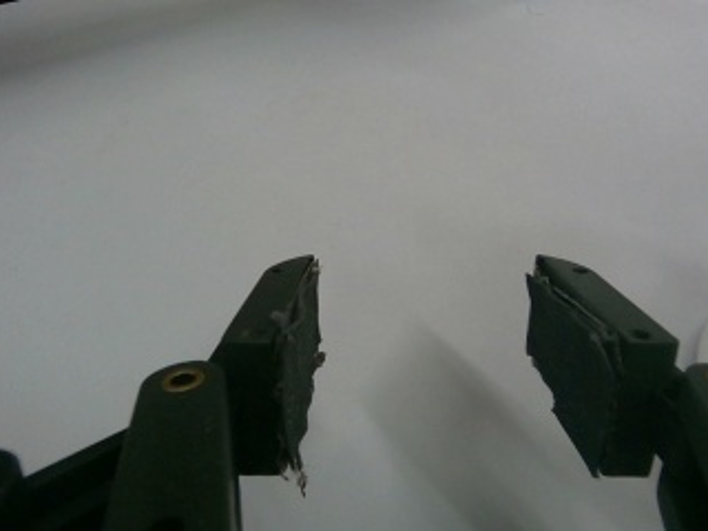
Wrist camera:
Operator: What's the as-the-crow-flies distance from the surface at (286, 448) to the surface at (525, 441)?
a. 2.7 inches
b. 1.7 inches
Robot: a
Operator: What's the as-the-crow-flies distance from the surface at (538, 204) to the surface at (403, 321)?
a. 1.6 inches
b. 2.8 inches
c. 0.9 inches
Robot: b
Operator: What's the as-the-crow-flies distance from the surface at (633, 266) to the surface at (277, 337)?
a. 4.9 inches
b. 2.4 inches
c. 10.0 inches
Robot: a
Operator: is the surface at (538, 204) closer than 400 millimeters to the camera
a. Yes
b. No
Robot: a
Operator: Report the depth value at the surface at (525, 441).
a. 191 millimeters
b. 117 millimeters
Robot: b
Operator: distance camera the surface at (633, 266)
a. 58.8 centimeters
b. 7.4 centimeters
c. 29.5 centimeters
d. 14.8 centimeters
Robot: d
